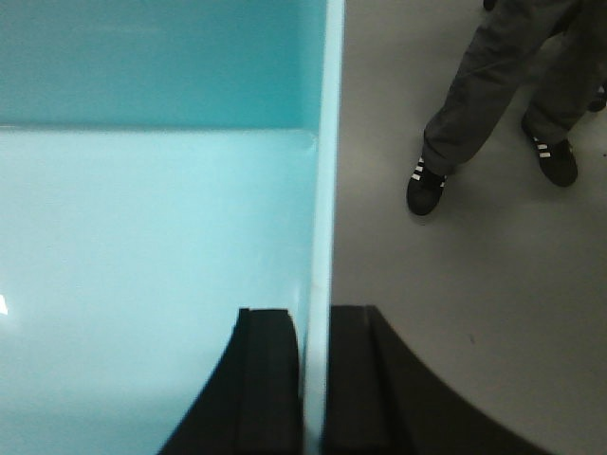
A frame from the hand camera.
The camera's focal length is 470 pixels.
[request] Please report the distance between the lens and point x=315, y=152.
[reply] About 9.5 inches.
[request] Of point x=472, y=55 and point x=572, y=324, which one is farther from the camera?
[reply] Point x=572, y=324.
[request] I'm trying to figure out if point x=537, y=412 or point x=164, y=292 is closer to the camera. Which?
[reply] Point x=164, y=292.
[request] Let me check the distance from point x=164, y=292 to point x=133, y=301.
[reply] About 0.6 inches.
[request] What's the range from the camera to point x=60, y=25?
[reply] About 8.8 inches.
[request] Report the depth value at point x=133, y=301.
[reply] About 9.0 inches.
